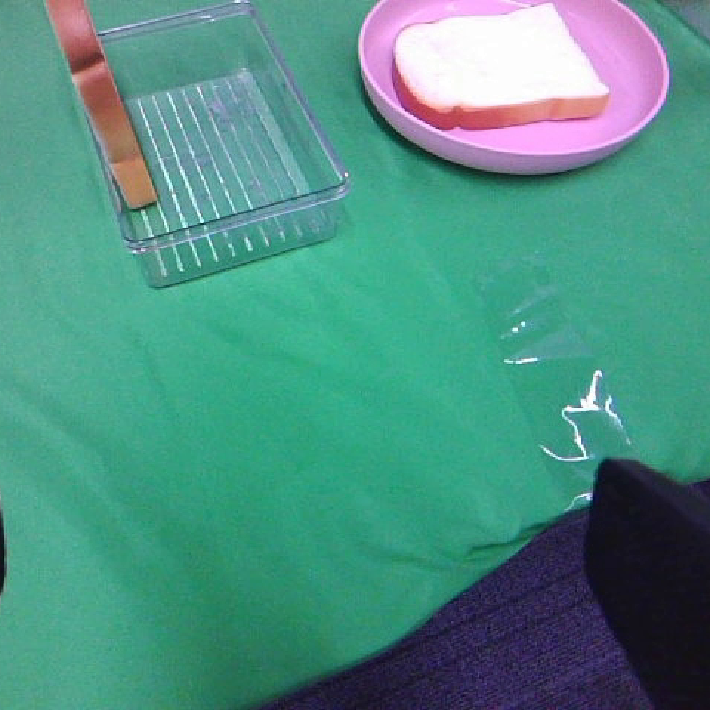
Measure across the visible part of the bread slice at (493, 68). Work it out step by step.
True size ≈ 13.4 cm
Edge pixels: (394, 79), (588, 58)
Apparent size = √((588 - 394)² + (79 - 58)²) = 195 px
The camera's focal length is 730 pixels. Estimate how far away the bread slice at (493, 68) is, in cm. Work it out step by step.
Distance = focal length × true size / apparent size = 730 × 13.4 / 195 = 50.2 cm
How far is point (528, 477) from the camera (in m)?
0.369
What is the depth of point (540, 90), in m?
0.485
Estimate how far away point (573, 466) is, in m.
0.372
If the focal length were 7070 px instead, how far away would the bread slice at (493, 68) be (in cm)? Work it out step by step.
Distance = focal length × true size / apparent size = 7070 × 13.4 / 195 = 485.8 cm
